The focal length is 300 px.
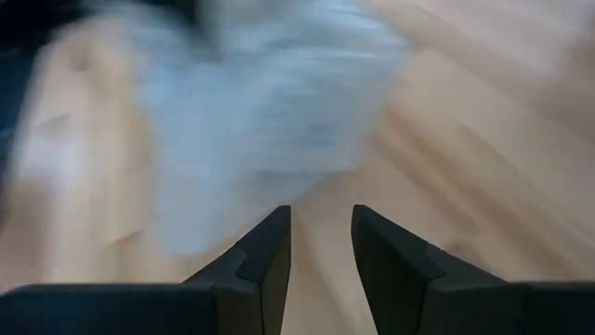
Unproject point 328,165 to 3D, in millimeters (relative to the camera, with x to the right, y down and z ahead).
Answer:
(22, -3, 218)

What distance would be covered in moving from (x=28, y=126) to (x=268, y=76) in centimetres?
29.0

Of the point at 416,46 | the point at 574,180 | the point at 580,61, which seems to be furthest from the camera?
the point at 416,46

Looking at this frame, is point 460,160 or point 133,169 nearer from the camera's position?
point 460,160

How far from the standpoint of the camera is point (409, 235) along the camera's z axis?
3.13 inches

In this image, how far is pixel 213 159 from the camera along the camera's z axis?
24.6 cm

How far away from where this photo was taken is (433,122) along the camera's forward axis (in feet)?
0.721

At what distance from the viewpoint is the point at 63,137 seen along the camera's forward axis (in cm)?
31.5

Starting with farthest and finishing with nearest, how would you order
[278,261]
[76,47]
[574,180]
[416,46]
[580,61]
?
[76,47]
[416,46]
[580,61]
[574,180]
[278,261]

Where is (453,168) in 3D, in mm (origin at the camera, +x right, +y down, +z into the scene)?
(100, 0, 193)

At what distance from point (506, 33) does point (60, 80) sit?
0.518m

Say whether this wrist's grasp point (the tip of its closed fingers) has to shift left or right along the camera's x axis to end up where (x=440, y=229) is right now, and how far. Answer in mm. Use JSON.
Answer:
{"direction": "right", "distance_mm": 71}

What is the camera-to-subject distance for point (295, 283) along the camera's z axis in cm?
17.2

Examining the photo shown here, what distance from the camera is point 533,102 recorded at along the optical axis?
0.211 metres

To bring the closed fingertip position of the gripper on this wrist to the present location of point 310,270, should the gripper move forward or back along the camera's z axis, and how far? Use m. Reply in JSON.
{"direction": "forward", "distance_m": 0.065}

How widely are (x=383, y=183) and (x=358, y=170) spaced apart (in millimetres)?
20

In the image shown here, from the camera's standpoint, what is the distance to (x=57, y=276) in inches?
8.29

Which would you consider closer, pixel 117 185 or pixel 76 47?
pixel 117 185

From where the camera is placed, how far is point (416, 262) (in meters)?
0.065

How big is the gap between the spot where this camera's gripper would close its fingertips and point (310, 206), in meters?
0.092

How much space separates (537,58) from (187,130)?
298mm

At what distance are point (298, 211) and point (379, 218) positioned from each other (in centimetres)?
11.2

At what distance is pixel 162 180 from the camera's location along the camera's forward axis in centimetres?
24.4

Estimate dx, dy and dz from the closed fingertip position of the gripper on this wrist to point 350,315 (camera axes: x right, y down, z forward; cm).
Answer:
(1.7, 5.8, 4.6)

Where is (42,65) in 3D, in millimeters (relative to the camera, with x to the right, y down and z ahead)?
(-378, -153, 442)

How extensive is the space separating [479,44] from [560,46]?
0.185 ft

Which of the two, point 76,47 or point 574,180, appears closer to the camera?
point 574,180
